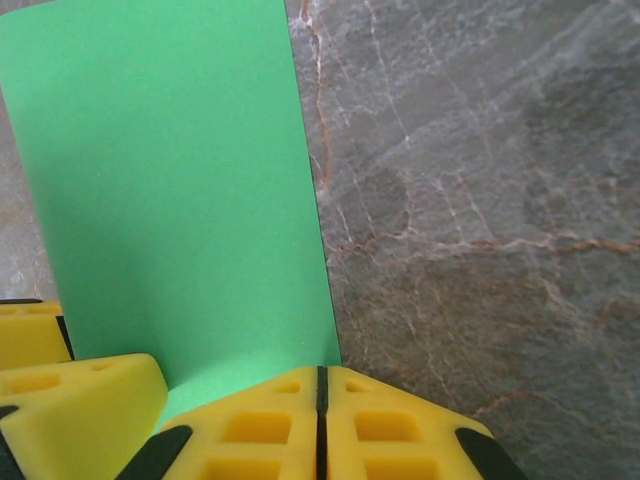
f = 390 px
Looking at this photo, what's the depth of point x=117, y=190, in millimeters? 105 mm
Which of point x=566, y=230 and point x=301, y=321 is at the front, depth-wise? point x=566, y=230
Which one is more distant from the lens: point x=289, y=197 or point x=534, y=190? point x=289, y=197
What distance separates point x=438, y=278 from the camera, in millimeters? 74 mm
How far from the camera would you say point x=454, y=187 is, in millimeters? 69 mm
How far is point x=289, y=197 away from point x=438, y=278, in millimeters? 36 mm
